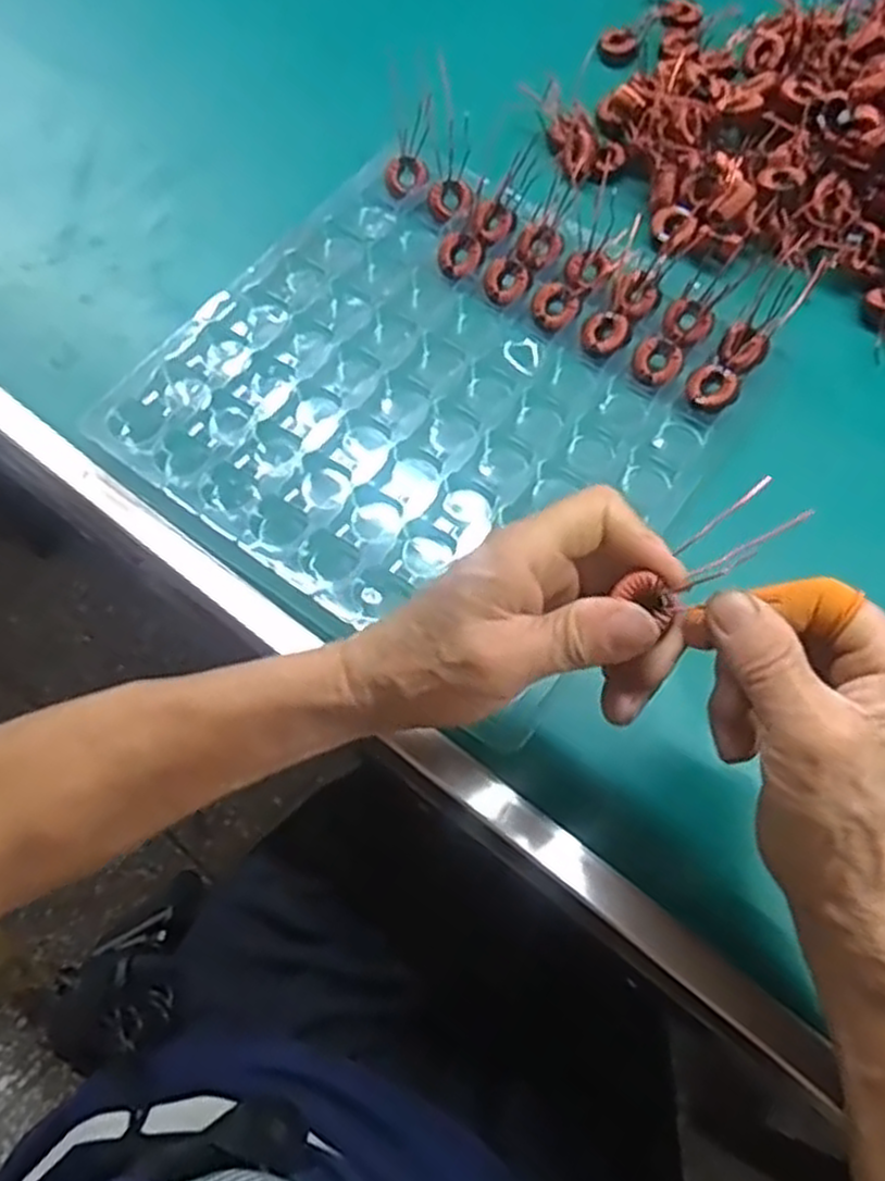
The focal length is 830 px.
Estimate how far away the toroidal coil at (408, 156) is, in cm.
51.9
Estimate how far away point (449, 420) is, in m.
0.447
